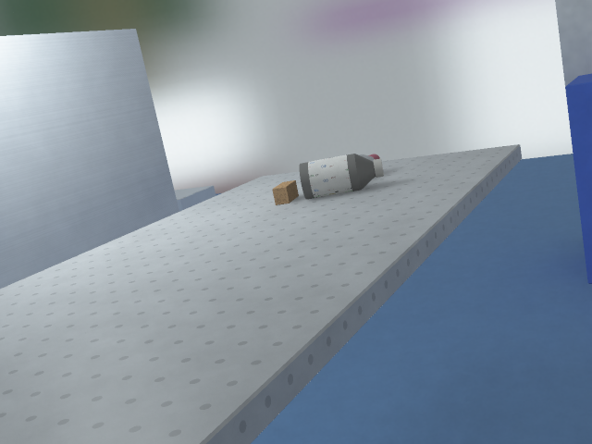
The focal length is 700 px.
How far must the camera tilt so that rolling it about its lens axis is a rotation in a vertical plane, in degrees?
Approximately 12°.

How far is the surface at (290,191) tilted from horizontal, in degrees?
Approximately 89°.

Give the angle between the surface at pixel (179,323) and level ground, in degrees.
Approximately 0°.

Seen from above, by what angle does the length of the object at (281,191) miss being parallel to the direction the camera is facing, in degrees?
Approximately 19°.

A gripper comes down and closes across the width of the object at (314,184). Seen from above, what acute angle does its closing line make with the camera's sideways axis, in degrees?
Approximately 81°.

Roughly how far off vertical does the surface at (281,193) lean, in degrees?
Approximately 1°.

